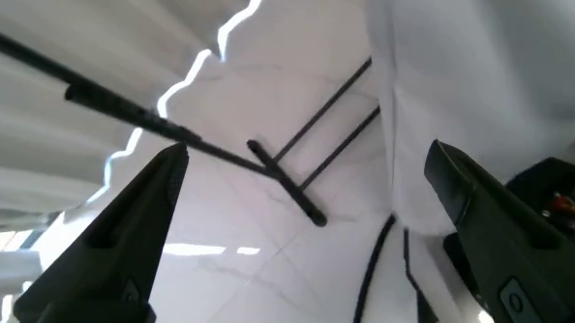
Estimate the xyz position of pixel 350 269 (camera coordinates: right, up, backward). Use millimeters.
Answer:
(192, -329, -961)

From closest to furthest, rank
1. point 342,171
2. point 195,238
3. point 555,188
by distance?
point 555,188, point 342,171, point 195,238

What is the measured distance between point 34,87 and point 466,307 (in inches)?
53.06

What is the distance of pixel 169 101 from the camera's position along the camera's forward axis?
140.3 cm

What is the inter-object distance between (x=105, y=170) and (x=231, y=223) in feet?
2.374

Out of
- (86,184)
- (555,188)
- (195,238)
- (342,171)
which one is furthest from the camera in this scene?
(86,184)

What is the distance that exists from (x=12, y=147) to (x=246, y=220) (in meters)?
0.889

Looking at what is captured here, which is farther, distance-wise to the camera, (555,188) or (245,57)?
(245,57)

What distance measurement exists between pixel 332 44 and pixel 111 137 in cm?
101.2

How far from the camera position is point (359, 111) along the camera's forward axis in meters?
1.059

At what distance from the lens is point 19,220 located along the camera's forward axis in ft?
4.390

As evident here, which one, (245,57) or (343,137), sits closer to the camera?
(343,137)

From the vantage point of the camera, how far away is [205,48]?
4.356 ft

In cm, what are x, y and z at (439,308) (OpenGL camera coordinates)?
(30.5, -29.4, -63.3)

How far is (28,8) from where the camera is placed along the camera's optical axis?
0.881 meters

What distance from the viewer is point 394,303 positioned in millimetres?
901

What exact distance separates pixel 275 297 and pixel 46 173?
1024 mm

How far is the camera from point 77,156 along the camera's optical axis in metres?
1.312

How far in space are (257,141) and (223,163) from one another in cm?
16.6

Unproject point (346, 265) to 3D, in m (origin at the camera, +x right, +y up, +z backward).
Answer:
(0.179, -0.320, -0.969)

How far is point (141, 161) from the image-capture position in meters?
1.381

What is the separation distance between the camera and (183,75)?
1.374 m
